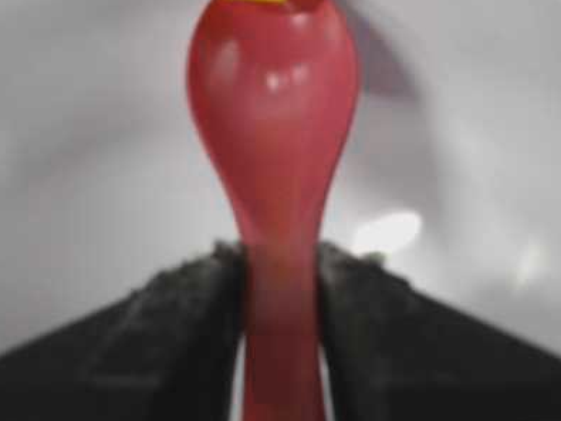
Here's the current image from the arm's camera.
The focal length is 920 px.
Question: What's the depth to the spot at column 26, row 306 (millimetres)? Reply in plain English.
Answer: The depth of the spot at column 26, row 306 is 213 millimeters.

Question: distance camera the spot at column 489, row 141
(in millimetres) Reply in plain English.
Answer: From the lens, the spot at column 489, row 141 is about 211 millimeters away.

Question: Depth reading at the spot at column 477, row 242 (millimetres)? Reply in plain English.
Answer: From where the picture was taken, the spot at column 477, row 242 is about 215 millimeters away.

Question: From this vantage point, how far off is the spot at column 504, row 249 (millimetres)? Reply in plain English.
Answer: The distance between the lens and the spot at column 504, row 249 is 209 millimeters.

